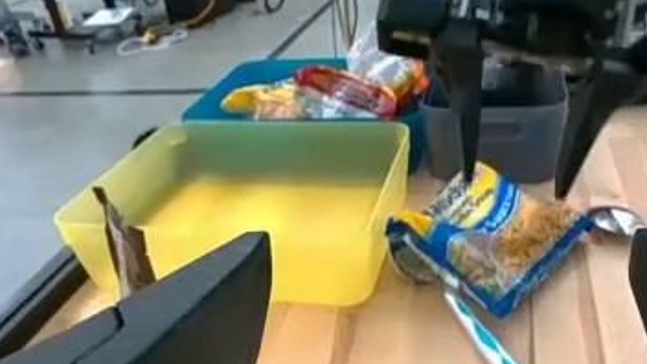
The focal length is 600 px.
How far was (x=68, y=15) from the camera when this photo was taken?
4.799 m

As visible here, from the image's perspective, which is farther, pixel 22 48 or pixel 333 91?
pixel 22 48

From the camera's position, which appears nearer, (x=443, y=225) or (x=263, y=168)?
(x=443, y=225)

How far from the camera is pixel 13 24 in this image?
182.79 inches

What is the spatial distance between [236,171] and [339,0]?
0.799 m

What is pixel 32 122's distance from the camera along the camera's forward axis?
3403mm

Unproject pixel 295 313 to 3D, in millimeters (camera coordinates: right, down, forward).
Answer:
(-19, 95, 447)

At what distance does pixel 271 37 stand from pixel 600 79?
4.039 meters

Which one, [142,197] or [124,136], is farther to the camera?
[124,136]

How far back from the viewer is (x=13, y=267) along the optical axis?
7.175 feet

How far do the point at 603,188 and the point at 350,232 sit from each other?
237 mm

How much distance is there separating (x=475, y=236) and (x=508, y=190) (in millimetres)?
66

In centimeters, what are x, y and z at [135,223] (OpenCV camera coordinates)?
(-17.0, 3.7, 57.5)

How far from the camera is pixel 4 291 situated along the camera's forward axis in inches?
81.73

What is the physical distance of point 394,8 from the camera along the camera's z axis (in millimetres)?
318

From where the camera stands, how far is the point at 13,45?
187.20 inches

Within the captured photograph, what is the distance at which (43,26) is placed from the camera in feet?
15.460

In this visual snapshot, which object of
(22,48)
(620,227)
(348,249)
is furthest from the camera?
(22,48)

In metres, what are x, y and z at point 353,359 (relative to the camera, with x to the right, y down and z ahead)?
(0.022, 0.116, 0.400)

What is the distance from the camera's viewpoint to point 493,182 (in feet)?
1.554

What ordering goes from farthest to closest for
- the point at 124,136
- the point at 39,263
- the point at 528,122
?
1. the point at 124,136
2. the point at 39,263
3. the point at 528,122

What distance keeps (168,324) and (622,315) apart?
1.283 feet

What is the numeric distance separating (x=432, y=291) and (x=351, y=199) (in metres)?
0.156
